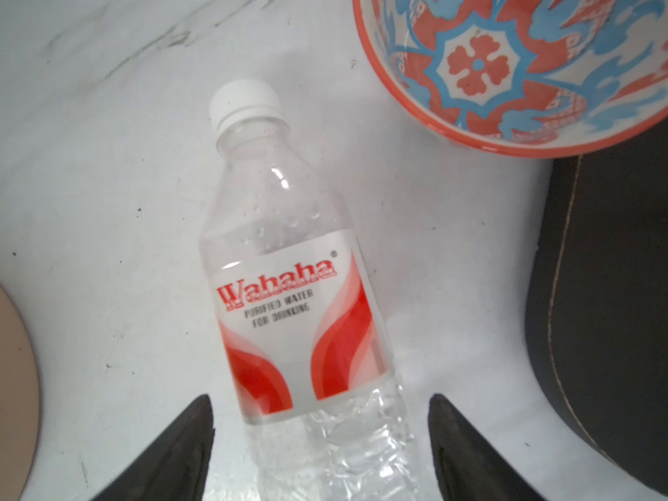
- Compute the depth of the patterned orange-blue bowl at x=538, y=65 in camera coordinates. Answer in a sentence.
- The scene depth at the patterned orange-blue bowl at x=538, y=65 is 13.9 cm.
- Guess how far the spot at x=92, y=236 is from the lens. Answer in a sentence.
- The depth of the spot at x=92, y=236 is 16.2 cm.
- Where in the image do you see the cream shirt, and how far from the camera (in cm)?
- I don't see a cream shirt.
